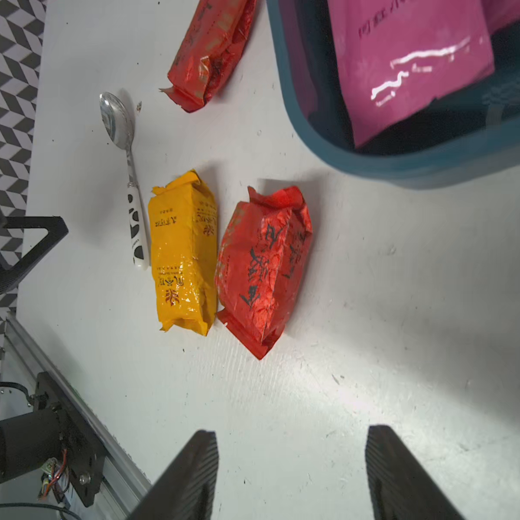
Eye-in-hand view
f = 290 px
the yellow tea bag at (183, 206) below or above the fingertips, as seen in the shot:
above
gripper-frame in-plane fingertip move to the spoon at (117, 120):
left 152 millimeters; up 78 millimeters
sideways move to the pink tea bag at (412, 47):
right 53 millimeters
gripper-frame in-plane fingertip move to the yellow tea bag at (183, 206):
left 59 millimeters; up 29 millimeters
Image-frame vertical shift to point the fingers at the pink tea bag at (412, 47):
up
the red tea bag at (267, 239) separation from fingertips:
96 millimeters
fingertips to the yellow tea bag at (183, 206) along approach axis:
142 millimeters
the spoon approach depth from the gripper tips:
269 millimeters
